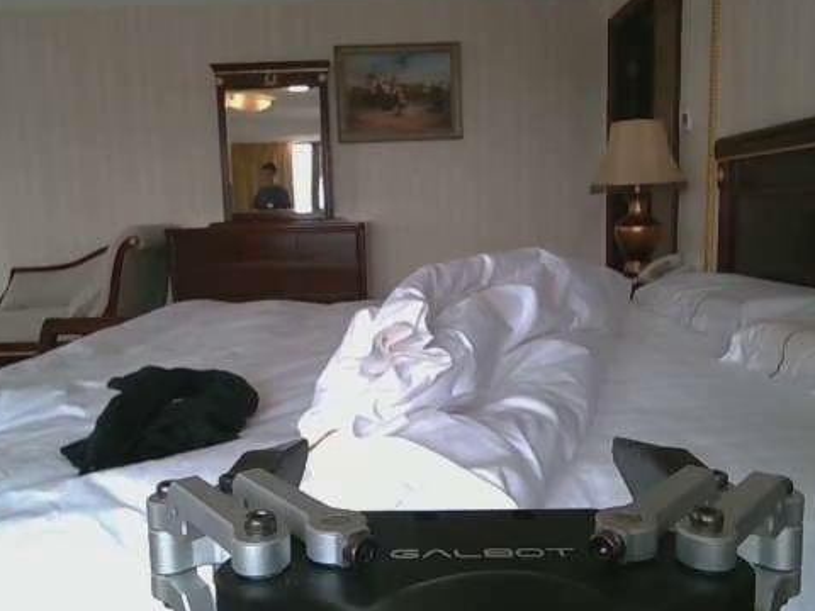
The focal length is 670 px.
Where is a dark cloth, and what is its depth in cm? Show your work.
Position in the image: (168, 413)
Edge pixels: (95, 424), (255, 390)
Span in pixels = sqrt((255 - 95)^2 + (424 - 390)^2) = 164 px
Actual span: about 26.0 cm
Distance from the camera = focal length * actual span / span in pixels = 670 * 26.0 / 164 = 106.2 cm
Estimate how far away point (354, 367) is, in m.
0.819
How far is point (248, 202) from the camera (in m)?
4.305
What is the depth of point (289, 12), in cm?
418.5
